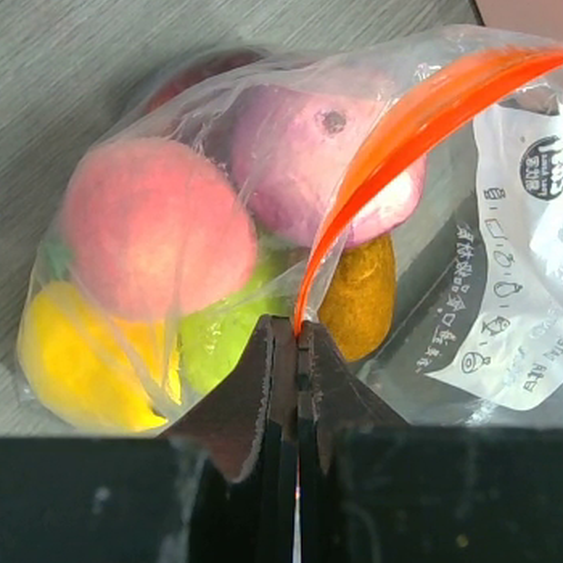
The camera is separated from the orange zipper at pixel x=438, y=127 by 12.8 centimetres.
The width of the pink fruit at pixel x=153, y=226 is 6.3 centimetres.
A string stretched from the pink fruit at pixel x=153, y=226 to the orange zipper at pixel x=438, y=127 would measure 12.6 centimetres.
